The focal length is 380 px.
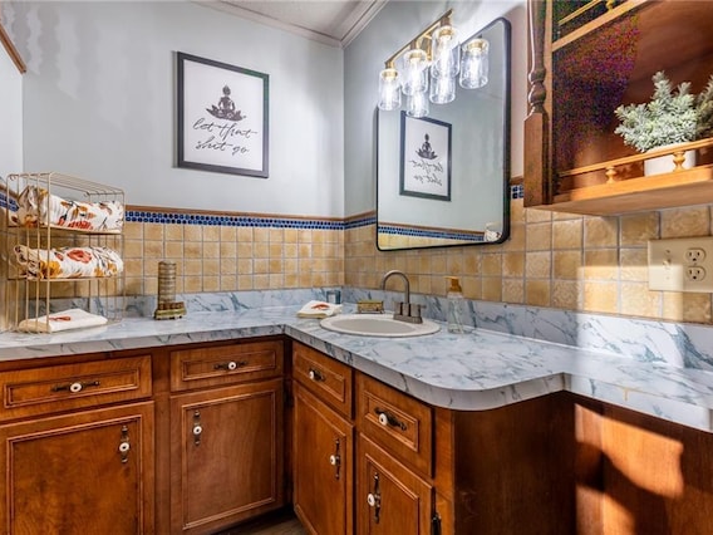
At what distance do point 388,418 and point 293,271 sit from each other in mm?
1314

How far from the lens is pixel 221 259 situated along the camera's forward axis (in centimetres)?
191

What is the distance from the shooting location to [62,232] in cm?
154

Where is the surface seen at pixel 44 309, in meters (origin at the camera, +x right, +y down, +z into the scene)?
(-1.31, 0.18, 1.54)

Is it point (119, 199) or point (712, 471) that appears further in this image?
point (119, 199)

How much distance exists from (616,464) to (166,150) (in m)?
2.05

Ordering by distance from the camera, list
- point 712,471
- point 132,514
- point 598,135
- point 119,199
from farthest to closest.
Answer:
point 119,199 → point 132,514 → point 598,135 → point 712,471

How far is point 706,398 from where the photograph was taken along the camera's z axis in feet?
2.31

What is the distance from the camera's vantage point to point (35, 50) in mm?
1548

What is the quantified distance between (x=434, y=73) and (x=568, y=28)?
0.69 meters

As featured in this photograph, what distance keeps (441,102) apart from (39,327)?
170 cm

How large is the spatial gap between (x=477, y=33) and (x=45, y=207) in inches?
64.7

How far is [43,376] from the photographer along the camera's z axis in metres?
1.12

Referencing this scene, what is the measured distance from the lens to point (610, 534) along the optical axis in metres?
0.92

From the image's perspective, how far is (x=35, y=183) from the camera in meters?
1.50

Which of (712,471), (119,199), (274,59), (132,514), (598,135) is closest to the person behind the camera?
(712,471)

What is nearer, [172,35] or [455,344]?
[455,344]

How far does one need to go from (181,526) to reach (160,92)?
1.86m

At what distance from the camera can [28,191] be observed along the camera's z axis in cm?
125

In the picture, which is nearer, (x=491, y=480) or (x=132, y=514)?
(x=491, y=480)

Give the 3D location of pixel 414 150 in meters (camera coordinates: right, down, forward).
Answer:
(0.26, -0.53, 1.73)

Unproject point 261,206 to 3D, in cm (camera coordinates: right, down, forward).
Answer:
(-52, -33, 204)

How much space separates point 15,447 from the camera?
3.59 feet
